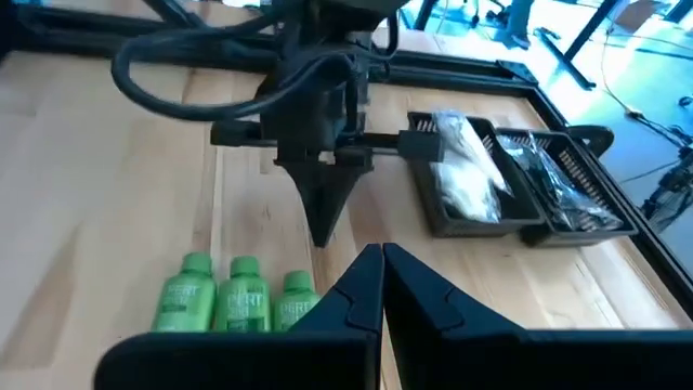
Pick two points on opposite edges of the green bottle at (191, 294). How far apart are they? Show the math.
Actual span ≈ 3.7 cm
Opposite edges: (162, 288), (213, 299)
Span in pixels = sqrt((213 - 162)^2 + (299 - 288)^2) = 52 px
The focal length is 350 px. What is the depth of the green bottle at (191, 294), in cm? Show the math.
Distance from the camera = focal length * actual span / span in pixels = 350 * 3.7 / 52 = 24.9 cm
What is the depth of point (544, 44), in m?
3.04
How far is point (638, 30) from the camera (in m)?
3.75
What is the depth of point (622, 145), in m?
2.26
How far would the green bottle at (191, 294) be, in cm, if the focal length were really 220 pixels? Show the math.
Distance from the camera = focal length * actual span / span in pixels = 220 * 3.7 / 52 = 15.7 cm
